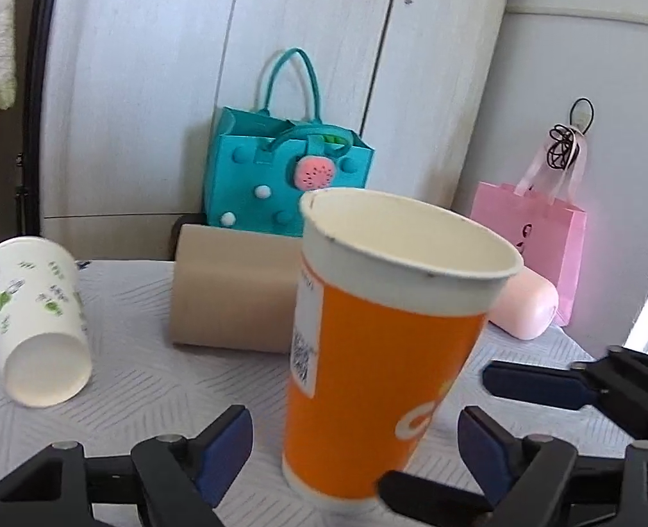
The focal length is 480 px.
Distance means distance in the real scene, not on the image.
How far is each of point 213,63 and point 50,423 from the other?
0.82m

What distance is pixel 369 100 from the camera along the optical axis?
3.466 ft

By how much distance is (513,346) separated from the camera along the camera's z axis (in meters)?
0.39

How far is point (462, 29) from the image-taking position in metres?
1.07

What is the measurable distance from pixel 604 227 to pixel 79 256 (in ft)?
3.56

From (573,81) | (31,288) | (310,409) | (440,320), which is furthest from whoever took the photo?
(573,81)

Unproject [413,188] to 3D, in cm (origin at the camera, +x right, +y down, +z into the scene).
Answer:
(23.1, -19.7, 122.6)

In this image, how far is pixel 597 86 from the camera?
871mm

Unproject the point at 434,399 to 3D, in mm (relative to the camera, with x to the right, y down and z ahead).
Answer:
(42, 52, 174)

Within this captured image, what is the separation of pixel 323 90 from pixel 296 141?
0.808 ft

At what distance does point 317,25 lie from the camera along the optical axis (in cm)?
91.8

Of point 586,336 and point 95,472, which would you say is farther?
point 586,336

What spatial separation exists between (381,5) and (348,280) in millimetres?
1001

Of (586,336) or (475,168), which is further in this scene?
(475,168)

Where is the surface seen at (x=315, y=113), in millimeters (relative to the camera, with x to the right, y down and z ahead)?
(-21, -321, 984)

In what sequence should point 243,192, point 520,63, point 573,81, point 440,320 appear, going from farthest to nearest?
1. point 520,63
2. point 573,81
3. point 243,192
4. point 440,320

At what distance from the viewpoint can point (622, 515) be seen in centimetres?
5.7

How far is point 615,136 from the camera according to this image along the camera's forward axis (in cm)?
82.9

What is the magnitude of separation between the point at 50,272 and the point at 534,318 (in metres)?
0.36

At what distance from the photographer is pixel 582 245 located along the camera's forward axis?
0.90 metres

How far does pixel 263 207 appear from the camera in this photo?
854mm

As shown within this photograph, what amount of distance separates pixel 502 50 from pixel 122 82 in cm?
95.6

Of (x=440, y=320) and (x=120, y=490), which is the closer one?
(x=120, y=490)
